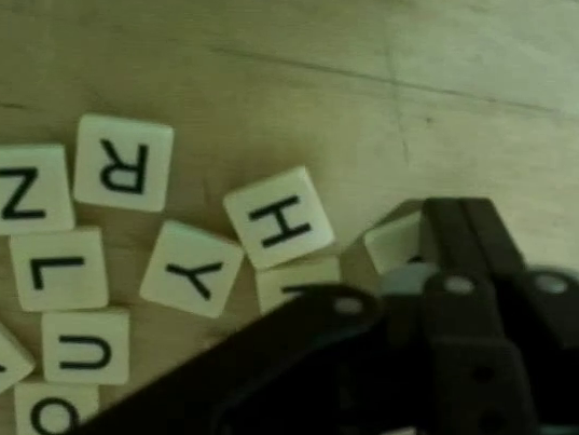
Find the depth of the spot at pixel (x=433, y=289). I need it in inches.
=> 5.0
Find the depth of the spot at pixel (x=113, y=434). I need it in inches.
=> 3.7
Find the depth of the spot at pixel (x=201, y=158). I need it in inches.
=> 6.5
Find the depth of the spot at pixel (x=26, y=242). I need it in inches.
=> 6.6
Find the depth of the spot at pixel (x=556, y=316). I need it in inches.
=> 4.7
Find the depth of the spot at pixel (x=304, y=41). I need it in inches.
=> 6.2
